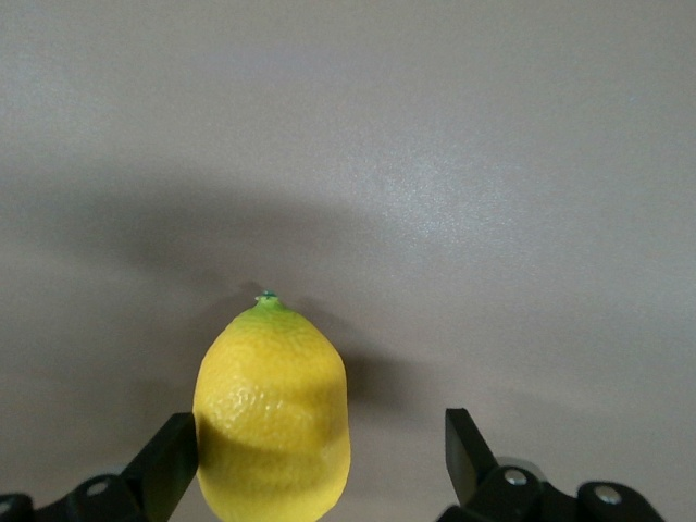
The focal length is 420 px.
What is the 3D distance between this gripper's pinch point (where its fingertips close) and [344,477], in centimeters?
2.4

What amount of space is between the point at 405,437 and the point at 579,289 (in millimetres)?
104

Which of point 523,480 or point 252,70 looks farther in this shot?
point 252,70

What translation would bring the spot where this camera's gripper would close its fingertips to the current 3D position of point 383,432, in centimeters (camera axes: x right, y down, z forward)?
(2.6, 1.8, 2.8)

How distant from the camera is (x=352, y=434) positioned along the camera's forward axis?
192mm

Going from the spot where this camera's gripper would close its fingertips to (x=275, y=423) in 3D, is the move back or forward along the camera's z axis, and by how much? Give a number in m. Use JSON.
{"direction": "back", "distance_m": 0.033}

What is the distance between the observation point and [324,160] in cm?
17.6

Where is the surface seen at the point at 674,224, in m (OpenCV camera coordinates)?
(0.146, -0.017, 0.187)

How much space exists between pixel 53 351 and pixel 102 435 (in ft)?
0.140

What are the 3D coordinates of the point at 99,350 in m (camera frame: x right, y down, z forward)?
(-0.109, 0.038, 0.181)

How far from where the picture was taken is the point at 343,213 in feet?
0.587

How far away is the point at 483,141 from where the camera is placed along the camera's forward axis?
178mm

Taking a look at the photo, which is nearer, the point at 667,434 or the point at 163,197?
the point at 163,197

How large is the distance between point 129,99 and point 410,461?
0.199 metres

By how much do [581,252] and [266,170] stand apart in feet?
0.467

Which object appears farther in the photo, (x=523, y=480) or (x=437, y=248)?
(x=437, y=248)

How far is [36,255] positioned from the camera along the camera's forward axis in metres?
0.174

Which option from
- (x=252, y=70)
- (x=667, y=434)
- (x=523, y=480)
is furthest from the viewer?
(x=667, y=434)

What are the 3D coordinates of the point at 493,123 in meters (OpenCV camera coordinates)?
(0.060, -0.059, 0.178)

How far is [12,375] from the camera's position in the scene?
0.591 ft

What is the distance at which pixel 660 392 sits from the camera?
0.197 metres

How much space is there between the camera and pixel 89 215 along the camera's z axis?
0.569 feet

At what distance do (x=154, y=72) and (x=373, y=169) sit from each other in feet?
0.316

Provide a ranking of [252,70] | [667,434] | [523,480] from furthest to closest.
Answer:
[667,434], [252,70], [523,480]

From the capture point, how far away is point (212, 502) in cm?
13.9

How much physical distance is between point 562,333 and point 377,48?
0.149 metres

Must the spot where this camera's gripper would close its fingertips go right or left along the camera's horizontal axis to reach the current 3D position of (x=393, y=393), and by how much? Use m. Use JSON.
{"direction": "right", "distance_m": 0.030}
